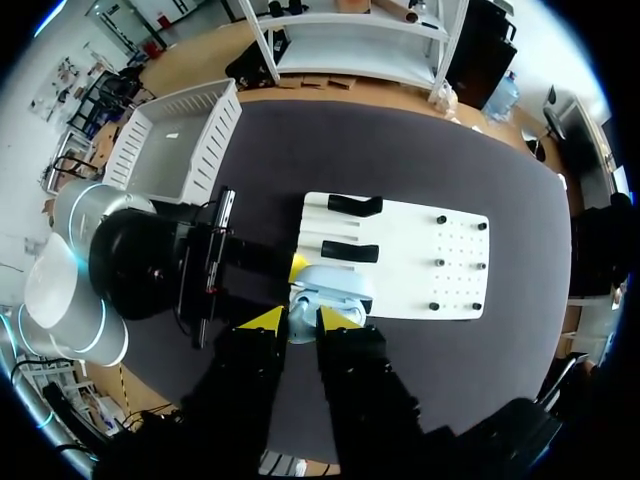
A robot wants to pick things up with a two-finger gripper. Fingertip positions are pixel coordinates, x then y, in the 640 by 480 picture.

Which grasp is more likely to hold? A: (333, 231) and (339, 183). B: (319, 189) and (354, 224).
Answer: A

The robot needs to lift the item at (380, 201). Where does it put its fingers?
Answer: [[352, 223], [355, 193]]

